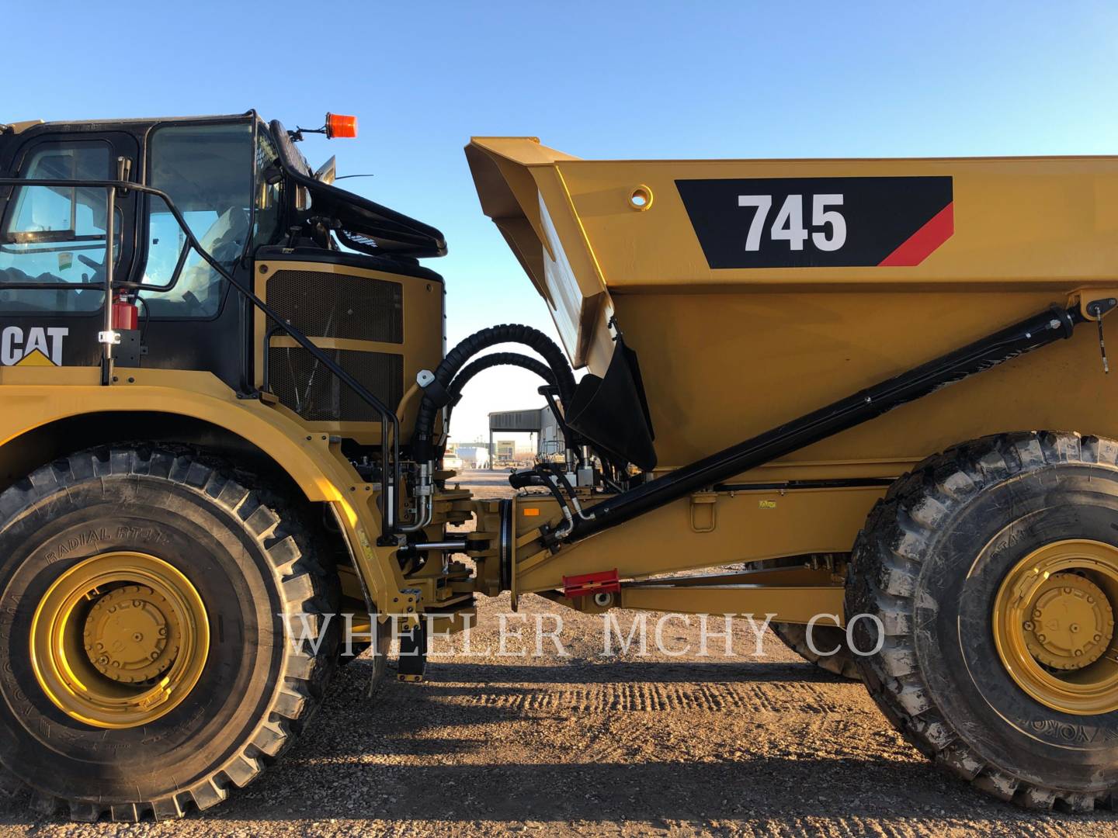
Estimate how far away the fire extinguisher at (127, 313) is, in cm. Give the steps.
Edge pixels: (124, 291), (124, 331)
True size ≈ 16.2 cm
Size in pixels = 331 − 291 = 40 px
Focal length ≈ 710 px
Distance = focal length × true size / size in pixels = 710 × 16.2 / 40 = 287.6 cm
